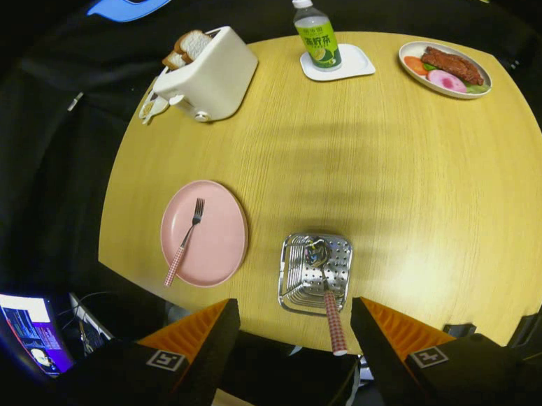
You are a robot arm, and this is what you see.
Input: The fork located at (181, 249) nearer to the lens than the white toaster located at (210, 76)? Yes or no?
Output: No.
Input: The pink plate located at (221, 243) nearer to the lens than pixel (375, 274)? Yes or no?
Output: No.
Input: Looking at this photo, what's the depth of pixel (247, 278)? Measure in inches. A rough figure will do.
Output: 14
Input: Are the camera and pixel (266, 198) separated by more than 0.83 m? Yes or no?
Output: No.
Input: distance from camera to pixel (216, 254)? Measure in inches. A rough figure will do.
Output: 15
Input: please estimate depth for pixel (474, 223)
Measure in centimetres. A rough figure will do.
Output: 23
